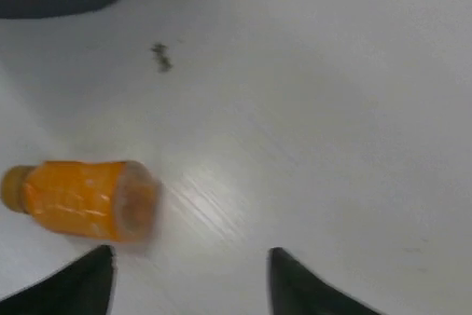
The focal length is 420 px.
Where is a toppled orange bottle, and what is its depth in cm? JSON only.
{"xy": [80, 200], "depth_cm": 29.7}
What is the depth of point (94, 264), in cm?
12.4
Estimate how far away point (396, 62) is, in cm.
33.1
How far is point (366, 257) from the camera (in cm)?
30.9
